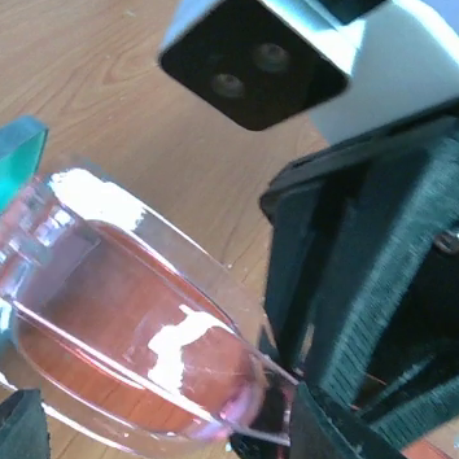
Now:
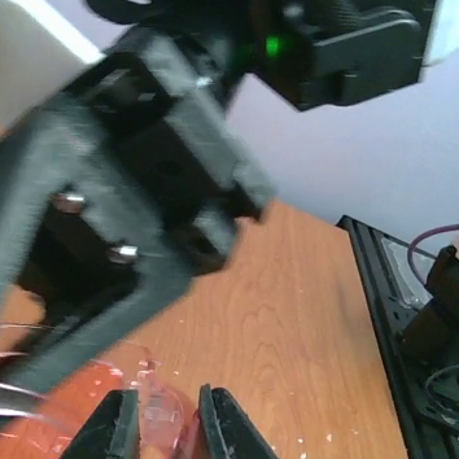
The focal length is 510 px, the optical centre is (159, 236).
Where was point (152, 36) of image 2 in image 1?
moved
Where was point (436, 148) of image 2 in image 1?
out of view
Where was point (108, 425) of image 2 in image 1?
on the gripper
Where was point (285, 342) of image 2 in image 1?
out of view
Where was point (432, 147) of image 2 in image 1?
out of view
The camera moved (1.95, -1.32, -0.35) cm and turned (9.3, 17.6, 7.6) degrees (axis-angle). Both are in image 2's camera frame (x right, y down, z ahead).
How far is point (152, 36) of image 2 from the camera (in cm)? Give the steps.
Same point in image 1: it moved, so can't triangulate
Estimated depth: about 13.1 cm
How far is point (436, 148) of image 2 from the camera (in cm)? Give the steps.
Same point in image 1: out of view, so can't triangulate
Estimated depth: about 76.2 cm
